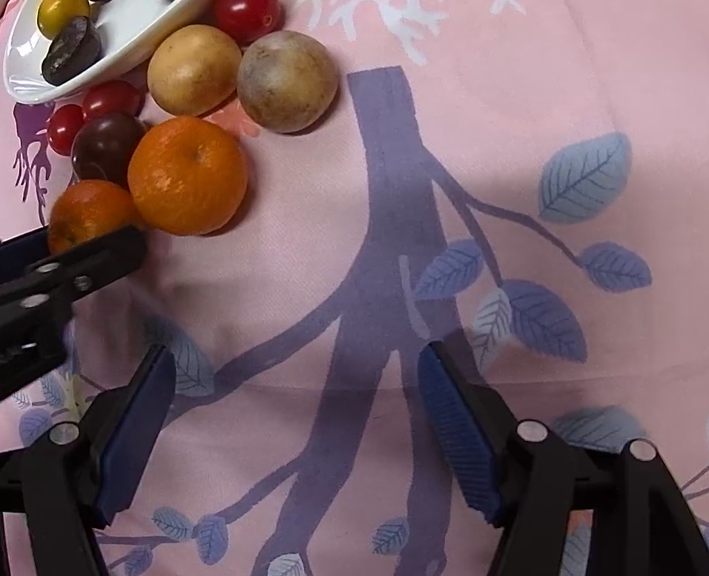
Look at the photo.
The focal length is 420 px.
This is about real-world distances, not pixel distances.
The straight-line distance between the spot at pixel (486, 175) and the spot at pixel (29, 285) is 15 cm.
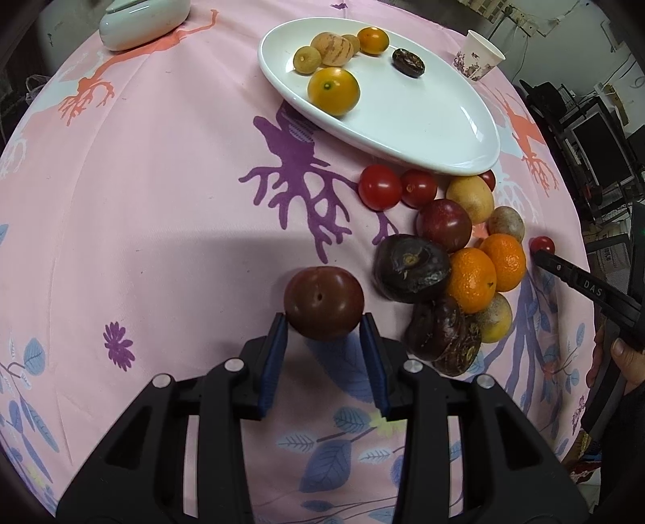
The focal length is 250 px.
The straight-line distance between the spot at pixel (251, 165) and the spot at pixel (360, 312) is 12 cm.
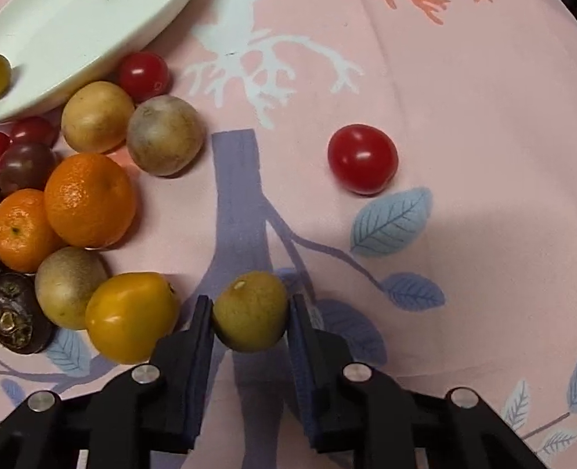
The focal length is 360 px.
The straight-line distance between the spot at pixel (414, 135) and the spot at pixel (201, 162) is 11 cm.
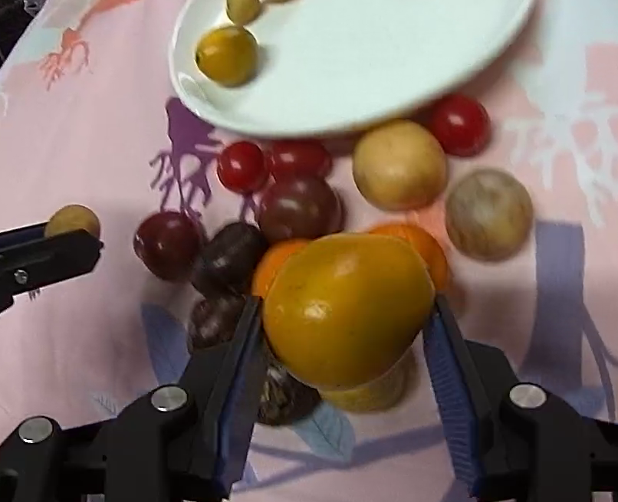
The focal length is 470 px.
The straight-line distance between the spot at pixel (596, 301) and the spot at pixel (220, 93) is 25 cm.
